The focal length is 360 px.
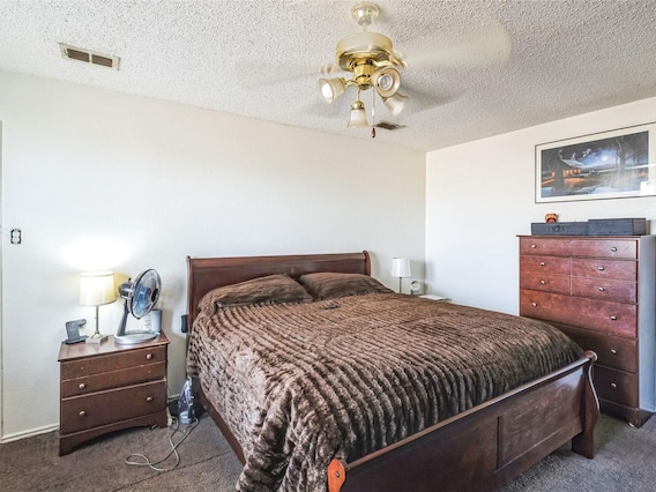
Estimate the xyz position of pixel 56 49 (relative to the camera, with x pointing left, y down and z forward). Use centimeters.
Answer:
(169, -122, 223)

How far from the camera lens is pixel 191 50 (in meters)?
2.24

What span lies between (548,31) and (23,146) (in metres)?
3.48

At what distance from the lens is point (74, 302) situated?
2.76 m

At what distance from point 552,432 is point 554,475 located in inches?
10.3

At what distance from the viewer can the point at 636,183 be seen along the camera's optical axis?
310 centimetres

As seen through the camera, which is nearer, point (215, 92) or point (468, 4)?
point (468, 4)

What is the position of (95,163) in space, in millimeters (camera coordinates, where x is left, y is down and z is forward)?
(1830, -648, 2828)

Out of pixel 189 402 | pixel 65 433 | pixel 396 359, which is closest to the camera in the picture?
pixel 396 359

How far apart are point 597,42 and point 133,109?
129 inches

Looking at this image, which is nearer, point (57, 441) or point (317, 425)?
point (317, 425)

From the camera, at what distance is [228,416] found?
2.06m

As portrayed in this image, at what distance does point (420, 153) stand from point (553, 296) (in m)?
2.51

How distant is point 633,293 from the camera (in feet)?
9.10

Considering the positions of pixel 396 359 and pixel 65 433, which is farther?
pixel 65 433

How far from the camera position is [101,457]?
2286mm

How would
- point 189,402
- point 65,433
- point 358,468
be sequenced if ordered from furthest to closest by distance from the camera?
point 189,402 > point 65,433 > point 358,468

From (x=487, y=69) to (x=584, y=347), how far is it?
2.35 meters

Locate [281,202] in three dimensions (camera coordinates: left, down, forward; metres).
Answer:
(0.49, -0.45, 3.78)

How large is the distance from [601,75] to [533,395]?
2257 mm

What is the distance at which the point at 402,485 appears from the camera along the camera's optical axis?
149 centimetres

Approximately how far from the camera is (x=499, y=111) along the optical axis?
335 centimetres

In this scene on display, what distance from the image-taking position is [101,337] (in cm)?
272
